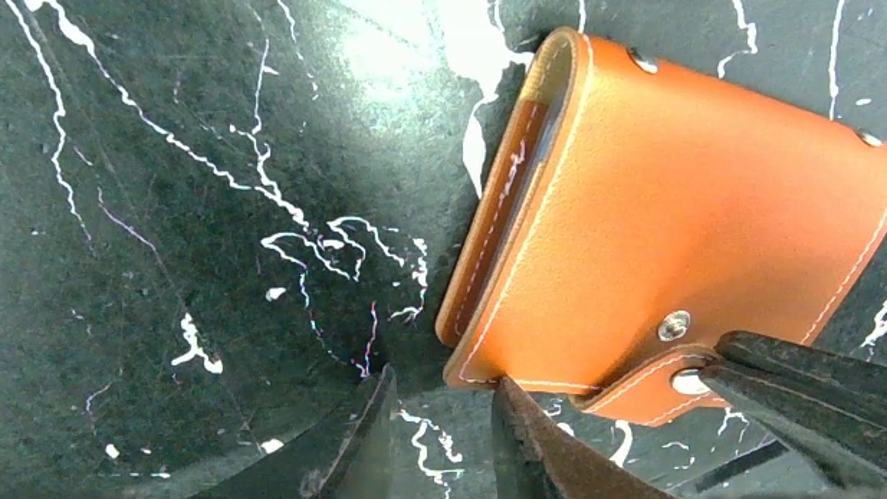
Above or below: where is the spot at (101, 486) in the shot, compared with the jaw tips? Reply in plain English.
In the shot, the spot at (101, 486) is below the jaw tips.
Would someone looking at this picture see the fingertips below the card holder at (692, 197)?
Yes.
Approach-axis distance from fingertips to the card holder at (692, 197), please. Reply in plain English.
Estimated 0.017 m.
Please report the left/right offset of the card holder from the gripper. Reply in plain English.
Approximately 0.052 m to the right.
